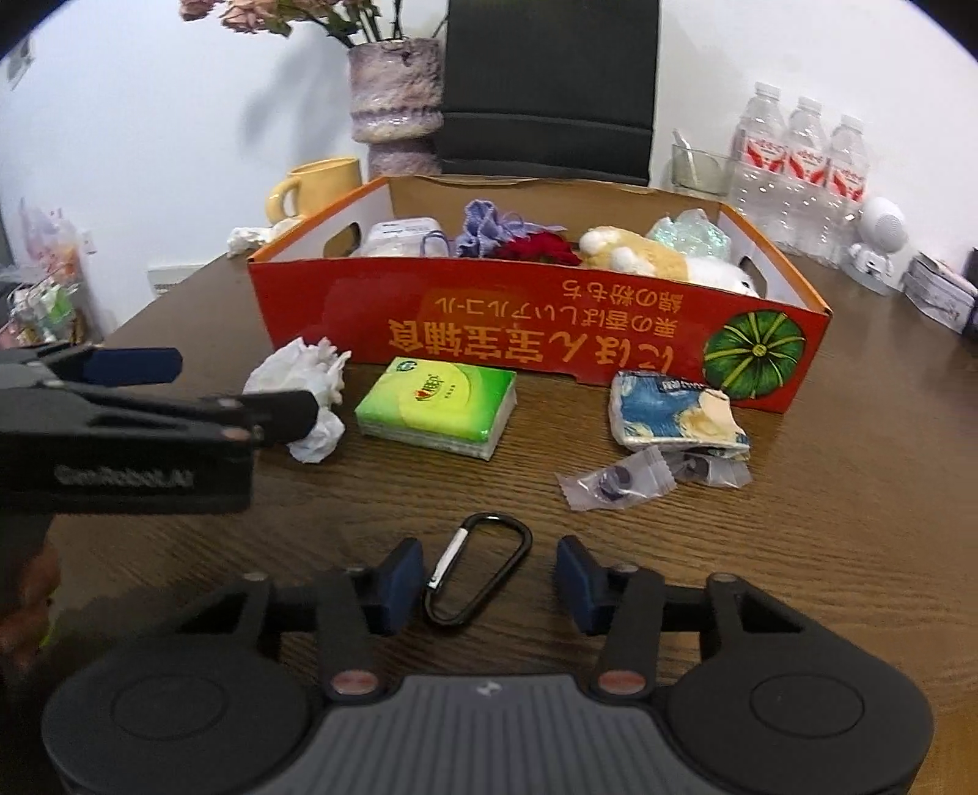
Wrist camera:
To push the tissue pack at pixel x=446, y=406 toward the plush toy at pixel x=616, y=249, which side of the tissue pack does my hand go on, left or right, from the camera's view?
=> Left.
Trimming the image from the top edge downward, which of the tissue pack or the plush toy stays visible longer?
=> The tissue pack.
